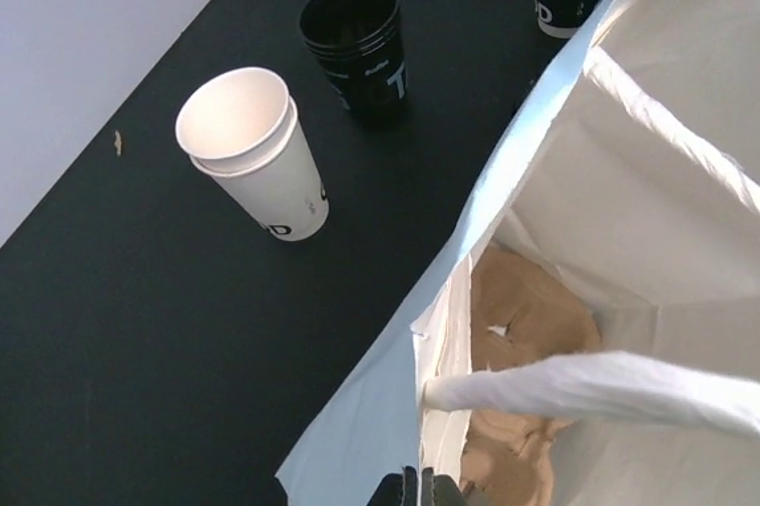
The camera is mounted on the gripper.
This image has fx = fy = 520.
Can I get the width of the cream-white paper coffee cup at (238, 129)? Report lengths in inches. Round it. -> 3 inches
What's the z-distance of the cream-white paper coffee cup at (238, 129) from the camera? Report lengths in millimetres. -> The cream-white paper coffee cup at (238, 129) sits about 406 millimetres away.
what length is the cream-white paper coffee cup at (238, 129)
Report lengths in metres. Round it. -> It comes to about 0.14 metres.
